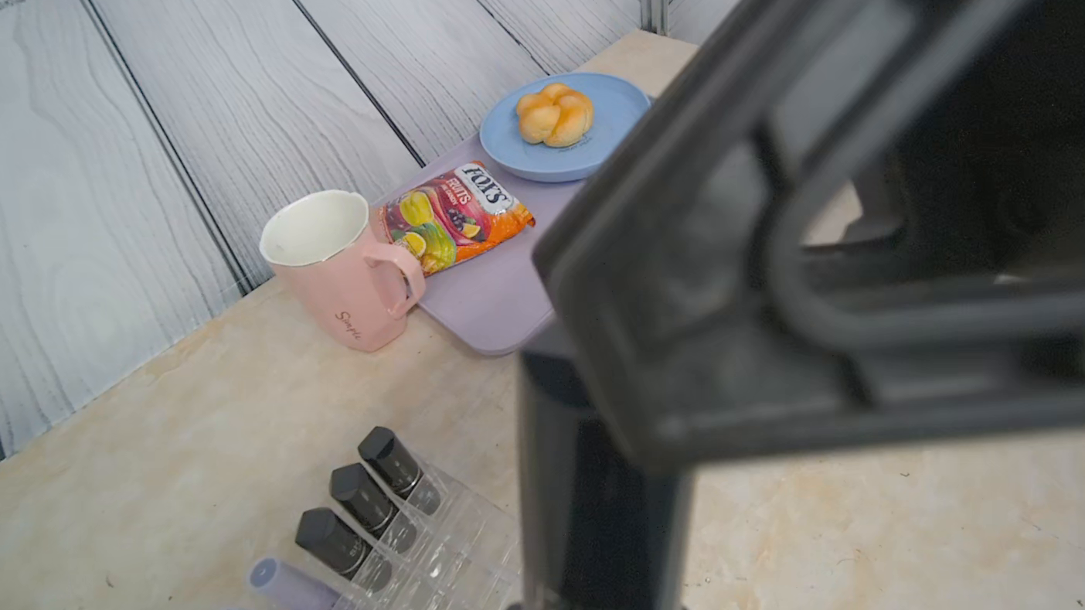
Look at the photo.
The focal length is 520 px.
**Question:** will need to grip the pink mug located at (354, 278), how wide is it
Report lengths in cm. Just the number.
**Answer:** 7.4

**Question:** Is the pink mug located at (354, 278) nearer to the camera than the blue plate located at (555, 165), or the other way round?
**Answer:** pink mug

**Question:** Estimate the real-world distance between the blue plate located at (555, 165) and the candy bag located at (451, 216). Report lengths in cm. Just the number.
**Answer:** 12.8

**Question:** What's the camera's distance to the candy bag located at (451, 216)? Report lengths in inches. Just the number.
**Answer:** 19.0

